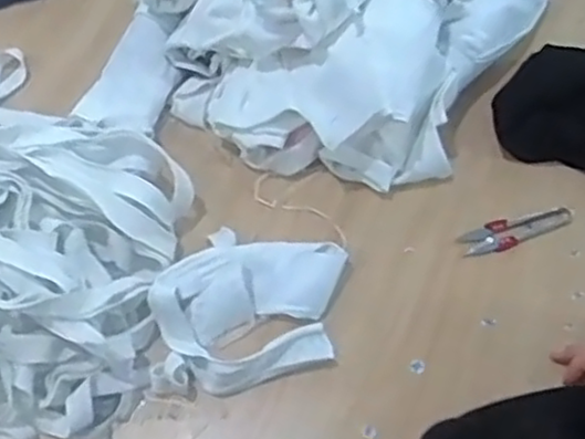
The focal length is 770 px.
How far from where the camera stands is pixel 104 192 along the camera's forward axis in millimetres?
633

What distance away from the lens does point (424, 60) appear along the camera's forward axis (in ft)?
2.14

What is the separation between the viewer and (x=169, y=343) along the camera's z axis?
0.63 m

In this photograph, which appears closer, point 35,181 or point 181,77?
point 35,181

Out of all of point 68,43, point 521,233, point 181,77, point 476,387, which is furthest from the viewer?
point 68,43

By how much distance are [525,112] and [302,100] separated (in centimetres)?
20.3

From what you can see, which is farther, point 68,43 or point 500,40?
point 68,43

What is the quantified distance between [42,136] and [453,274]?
1.177ft

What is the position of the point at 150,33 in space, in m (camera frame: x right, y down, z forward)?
(-0.141, -0.186, 0.774)

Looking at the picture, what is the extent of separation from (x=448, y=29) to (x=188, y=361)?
38.0cm

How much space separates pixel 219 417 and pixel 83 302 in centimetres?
13.9

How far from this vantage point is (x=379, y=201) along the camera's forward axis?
0.69m

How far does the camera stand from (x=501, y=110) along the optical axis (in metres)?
0.69

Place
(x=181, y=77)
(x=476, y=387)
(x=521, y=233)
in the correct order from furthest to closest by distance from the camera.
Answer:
(x=181, y=77)
(x=521, y=233)
(x=476, y=387)

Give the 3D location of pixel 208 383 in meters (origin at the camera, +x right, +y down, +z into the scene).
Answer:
(-0.065, 0.127, 0.601)

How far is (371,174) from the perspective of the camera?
0.68 meters

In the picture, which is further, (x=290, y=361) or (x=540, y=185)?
(x=540, y=185)

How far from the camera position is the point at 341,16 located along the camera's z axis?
2.108 ft

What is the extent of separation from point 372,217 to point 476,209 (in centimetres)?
9.1

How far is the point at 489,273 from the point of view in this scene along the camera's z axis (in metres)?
0.64

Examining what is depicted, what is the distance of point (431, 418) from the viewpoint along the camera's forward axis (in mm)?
586

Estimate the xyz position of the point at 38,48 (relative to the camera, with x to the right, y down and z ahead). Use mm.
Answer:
(-279, -188, 853)

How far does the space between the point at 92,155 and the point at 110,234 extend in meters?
0.07
